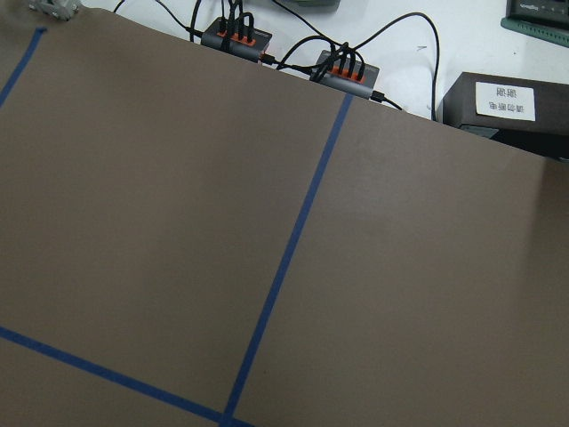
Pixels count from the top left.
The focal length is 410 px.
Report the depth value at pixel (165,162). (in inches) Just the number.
19.2
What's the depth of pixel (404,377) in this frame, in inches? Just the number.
17.0
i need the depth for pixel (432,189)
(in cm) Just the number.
48.6
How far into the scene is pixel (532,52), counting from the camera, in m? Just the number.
0.656
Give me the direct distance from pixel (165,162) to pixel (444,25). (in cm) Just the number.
49.9
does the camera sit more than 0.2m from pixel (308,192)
yes
